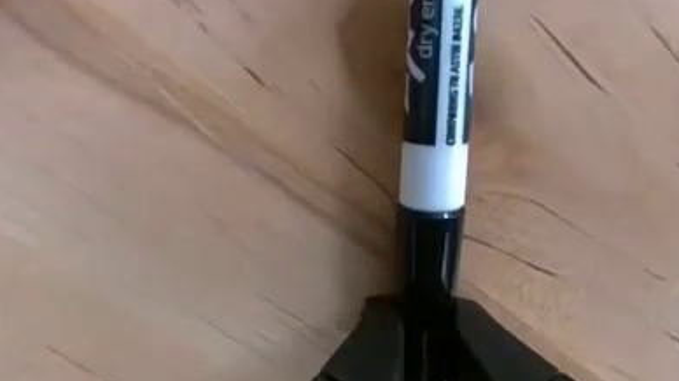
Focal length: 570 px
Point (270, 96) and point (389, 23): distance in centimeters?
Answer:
approximately 2.3 cm
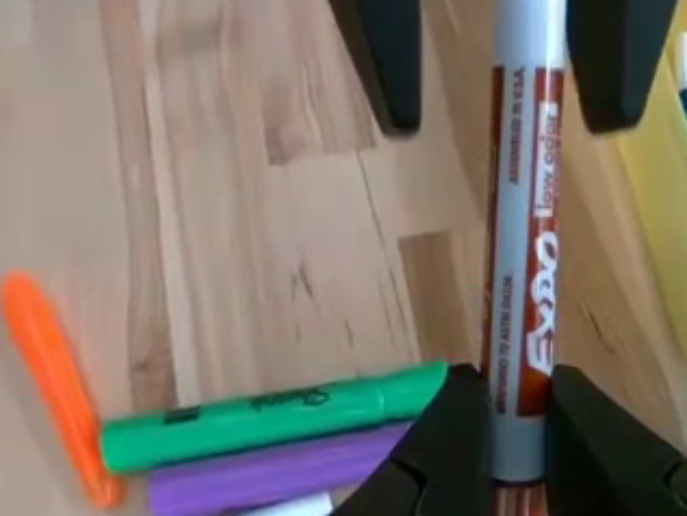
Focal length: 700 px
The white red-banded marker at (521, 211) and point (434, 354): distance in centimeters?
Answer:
approximately 16.7 cm
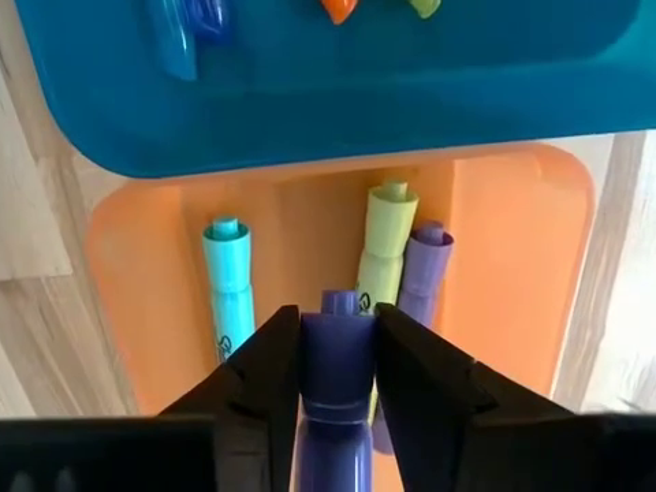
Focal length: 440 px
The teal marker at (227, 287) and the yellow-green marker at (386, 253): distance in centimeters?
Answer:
approximately 6.5 cm
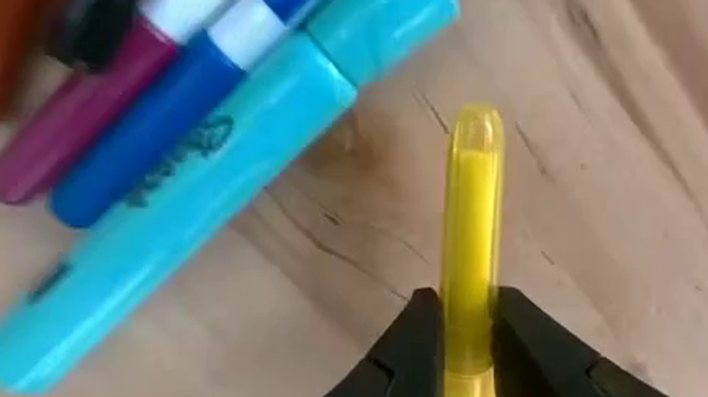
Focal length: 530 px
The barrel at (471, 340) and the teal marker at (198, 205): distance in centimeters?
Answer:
approximately 5.9 cm
